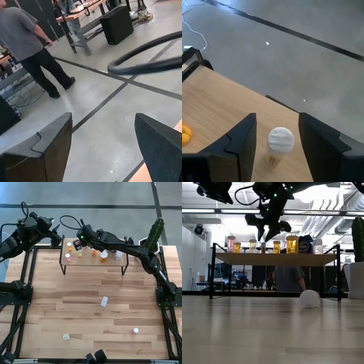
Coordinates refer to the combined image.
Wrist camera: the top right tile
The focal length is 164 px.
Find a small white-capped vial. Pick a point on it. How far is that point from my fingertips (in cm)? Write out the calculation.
Where the fingertips would meet: at (280, 119), depth ≈ 10.9 cm
Small white-capped vial: at (280, 144), depth ≈ 11.0 cm
Forward = object depth - fingertip depth = 11.0 - 10.9 = 0.1 cm
Right of the fingertips ≈ 0.0 cm
Down from the fingertips ≈ 1.7 cm
Straight-line distance = sqrt(forward^2 + right^2 + down^2) = sqrt(0.1^2 + 0.0^2 + 1.7^2) = 1.7 cm
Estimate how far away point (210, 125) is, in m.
0.19
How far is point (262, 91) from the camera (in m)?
1.37
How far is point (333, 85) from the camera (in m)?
1.44
